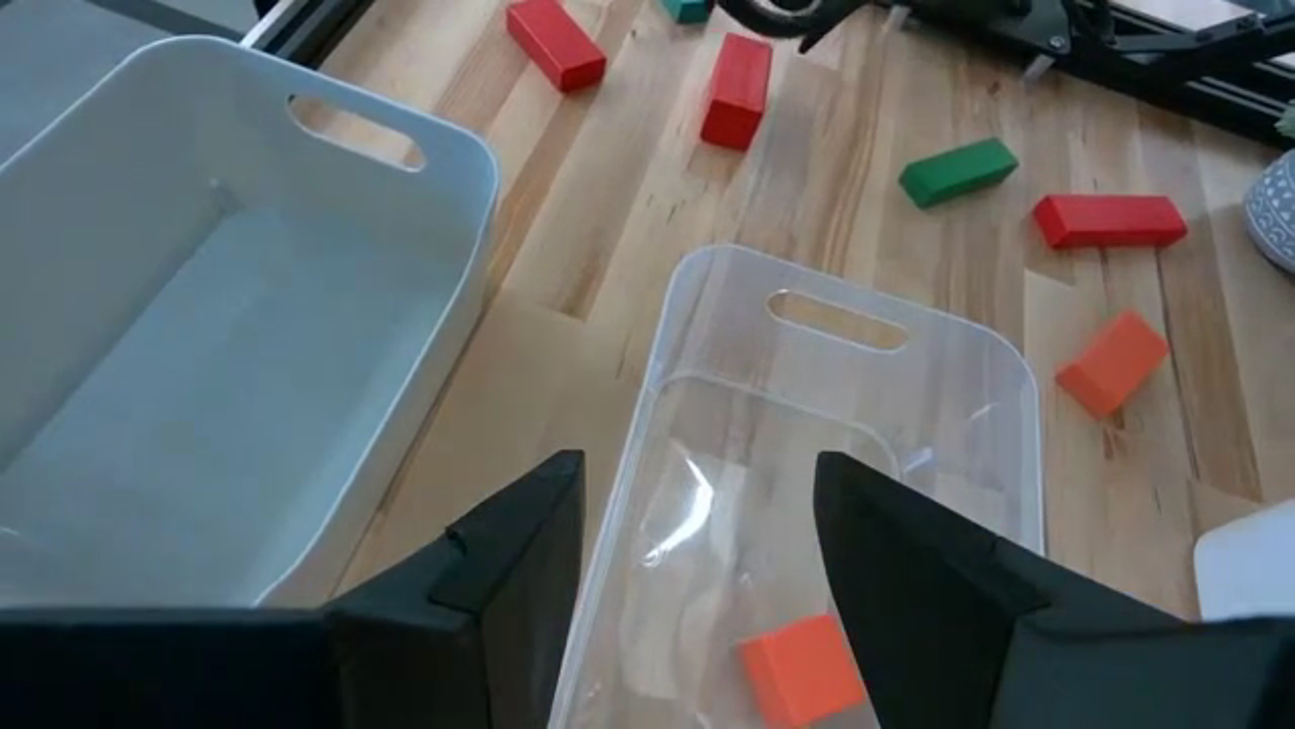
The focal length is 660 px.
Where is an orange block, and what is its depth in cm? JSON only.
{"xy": [1103, 375], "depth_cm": 33.1}
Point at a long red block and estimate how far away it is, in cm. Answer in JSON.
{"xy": [739, 77], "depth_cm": 36.3}
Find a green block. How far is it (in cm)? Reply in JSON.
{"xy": [945, 175], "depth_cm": 38.0}
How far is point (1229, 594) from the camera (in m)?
0.283
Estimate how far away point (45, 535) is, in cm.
22.6
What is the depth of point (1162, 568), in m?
0.303
